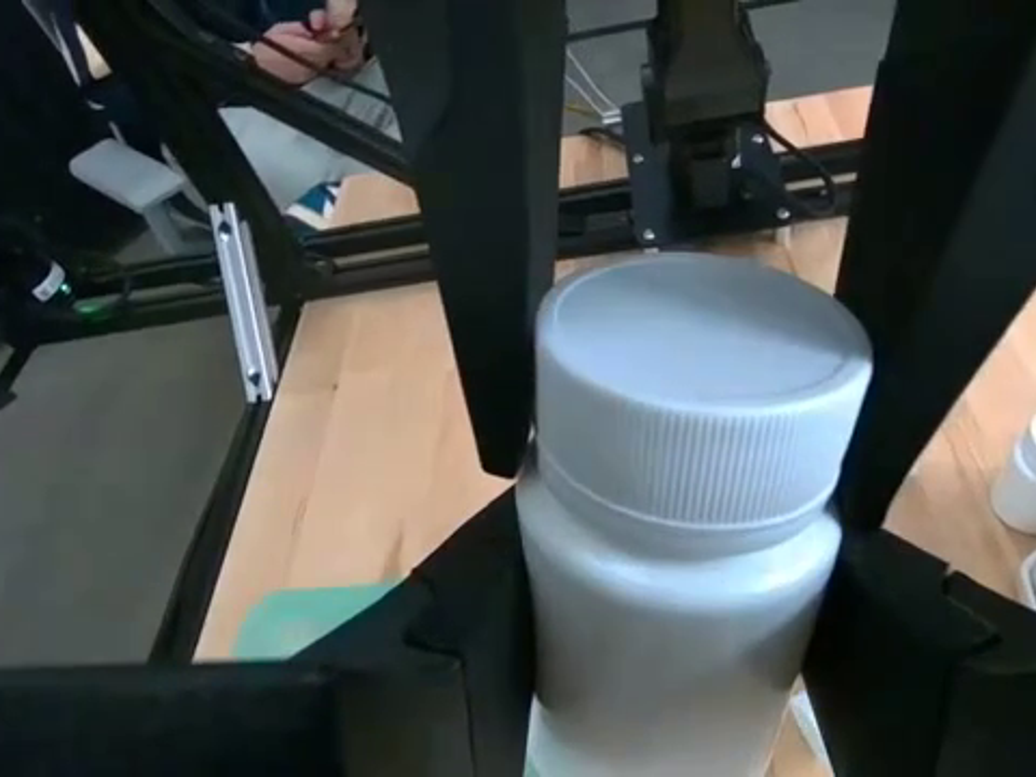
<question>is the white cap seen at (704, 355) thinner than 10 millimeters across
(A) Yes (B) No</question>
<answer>(B)</answer>
